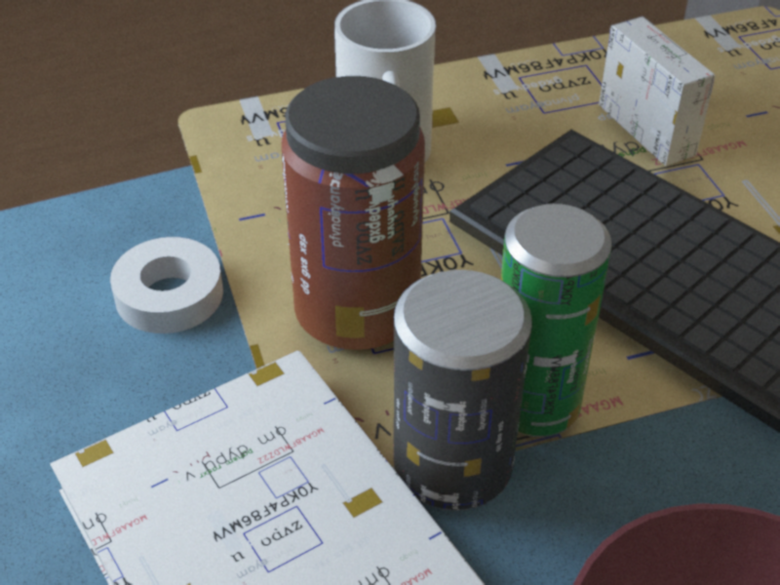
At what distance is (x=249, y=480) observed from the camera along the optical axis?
0.599m

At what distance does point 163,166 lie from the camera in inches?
89.00

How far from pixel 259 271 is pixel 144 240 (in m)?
0.086

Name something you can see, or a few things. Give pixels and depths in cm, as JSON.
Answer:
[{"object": "can", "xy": [560, 307], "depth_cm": 57.2}]

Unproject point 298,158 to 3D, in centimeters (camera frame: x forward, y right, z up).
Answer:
(61.2, -4.9, 7.2)

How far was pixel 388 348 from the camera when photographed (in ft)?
2.292

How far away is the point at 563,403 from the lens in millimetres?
628

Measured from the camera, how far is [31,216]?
2.580ft

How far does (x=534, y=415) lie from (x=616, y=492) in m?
0.061

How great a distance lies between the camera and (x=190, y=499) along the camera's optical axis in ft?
1.935

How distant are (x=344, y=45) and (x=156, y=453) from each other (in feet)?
0.993

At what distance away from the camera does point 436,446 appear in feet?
1.884

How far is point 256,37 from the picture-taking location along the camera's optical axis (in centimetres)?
259.2

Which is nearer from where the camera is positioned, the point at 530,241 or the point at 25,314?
the point at 530,241

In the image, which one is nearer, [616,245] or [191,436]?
[191,436]

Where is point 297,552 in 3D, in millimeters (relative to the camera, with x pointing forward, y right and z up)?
(568, -46, -129)

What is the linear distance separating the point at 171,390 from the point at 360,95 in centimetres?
20.6

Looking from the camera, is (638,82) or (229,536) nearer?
(229,536)
